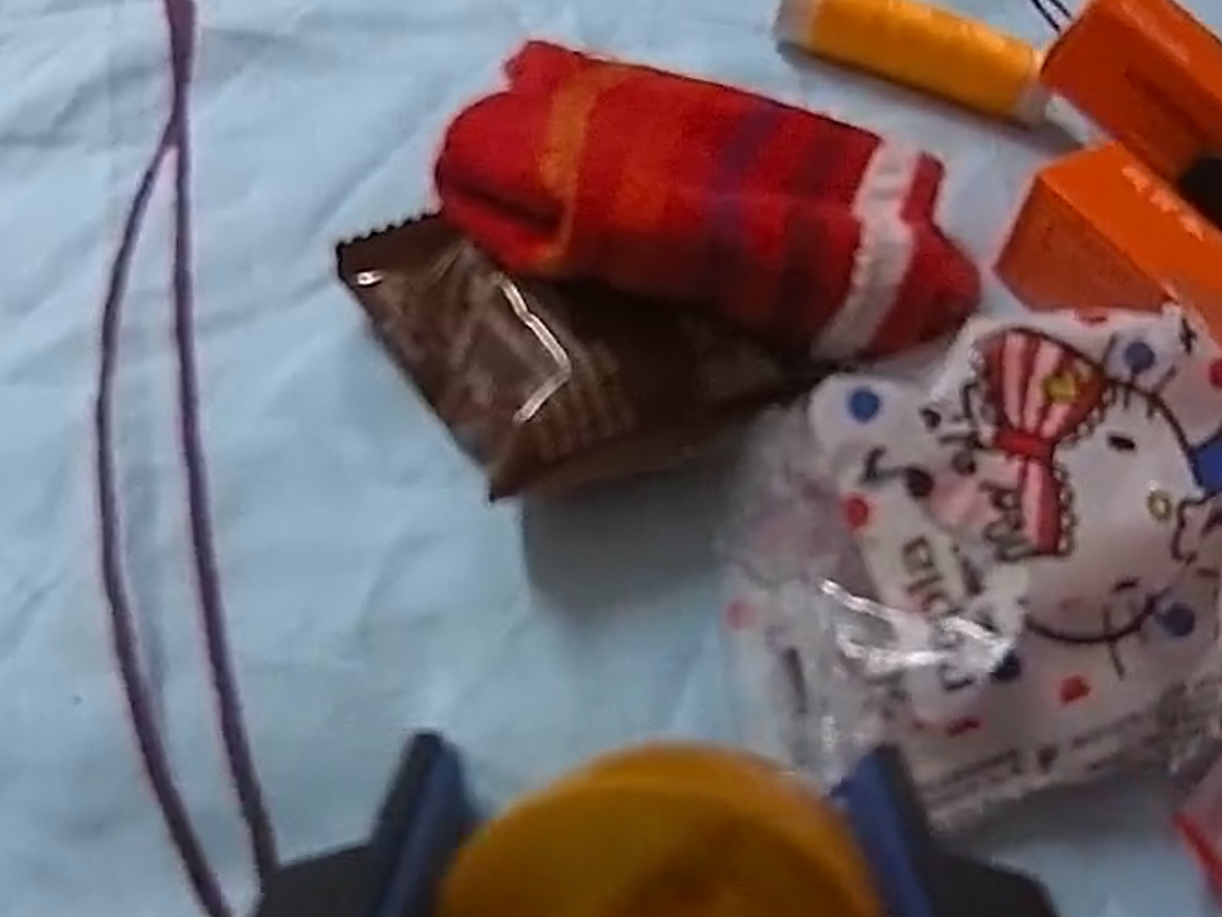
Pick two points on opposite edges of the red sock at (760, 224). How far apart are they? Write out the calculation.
Actual size ≈ 7.8 cm
Edges: (450, 122), (982, 297)
Size in pixels = √((982 - 450)² + (297 - 122)²) = 560 px
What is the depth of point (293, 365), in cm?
15.7
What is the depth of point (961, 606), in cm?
12.2
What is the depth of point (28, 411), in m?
0.147
